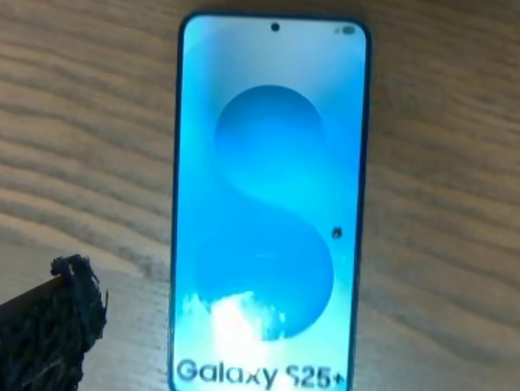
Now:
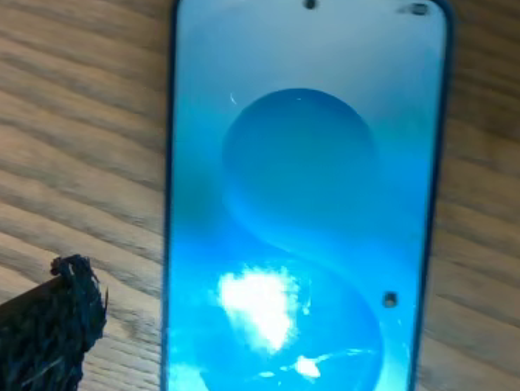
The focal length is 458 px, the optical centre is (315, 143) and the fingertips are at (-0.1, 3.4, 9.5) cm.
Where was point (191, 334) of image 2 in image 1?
[194, 269]
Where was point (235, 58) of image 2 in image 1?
[224, 65]
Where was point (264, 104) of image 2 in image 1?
[246, 97]
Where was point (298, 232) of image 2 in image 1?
[271, 188]
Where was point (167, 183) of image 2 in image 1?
[175, 158]
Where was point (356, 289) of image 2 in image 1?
[312, 227]
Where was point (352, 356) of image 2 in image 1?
[310, 279]
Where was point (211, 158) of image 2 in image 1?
[208, 137]
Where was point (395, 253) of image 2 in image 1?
[338, 200]
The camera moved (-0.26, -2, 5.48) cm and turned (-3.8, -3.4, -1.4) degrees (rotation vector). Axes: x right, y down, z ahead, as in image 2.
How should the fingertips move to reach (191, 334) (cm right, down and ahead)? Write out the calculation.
Match in image 1: (194, 269)
Lens distortion: small
With the camera's turn undone = (194, 269) rotated by (3.8, 3.4, 1.4) degrees = (222, 233)
Parallax in y = 233 - 334 = -101 px
Pixels from centre = 233 - 143 = 90 px
Depth = (focal length · move down - pixels from centre · move ahead) / parallax = (458 · (-2) - 90 · 5.48) / (-101) = (-916 - 493.2) / (-101) = -1409.2 / (-101) = 14.0 cm
Right of the camera = (x - centre x) · depth / focal length = (191 - 315) · 14.0 / 458 = -3.8 cm
Down from the camera = (y - centre y) · depth / focal length = (334 - 143) · 14.0 / 458 = 5.8 cm
From the fingertips = (right, down, depth) - fingertips = (-3.8, 5.8, 14.0) - (-0.1, 3.4, 9.5) = (-3.7, 2.4, 4.5) cm
Between the fingers? no
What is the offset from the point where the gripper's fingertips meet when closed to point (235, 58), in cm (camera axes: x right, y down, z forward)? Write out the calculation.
Match in image 1: (224, 65)
Lens distortion: small
With the camera's turn undone = (224, 65) rotated by (3.8, 3.4, 1.4) degrees = (253, 32)
Parallax in y = 32 - 58 = -26 px
Pixels from centre = 32 - 143 = -111 px
Depth = (focal length · move down - pixels from centre · move ahead) / parallax = (458 · (-2) - (-111) · 5.48) / (-26) = (-916 - (-608.28)) / (-26) = -307.72 / (-26) = 11.8 cm
Right of the camera = (x - centre x) · depth / focal length = (235 - 315) · 11.8 / 458 = -2.1 cm
Down from the camera = (y - centre y) · depth / focal length = (58 - 143) · 11.8 / 458 = -2.2 cm
From the fingertips = (right, down, depth) - fingertips = (-2.1, -2.2, 11.8) - (-0.1, 3.4, 9.5) = (-2.0, -5.6, 2.3) cm
Between the fingers? no
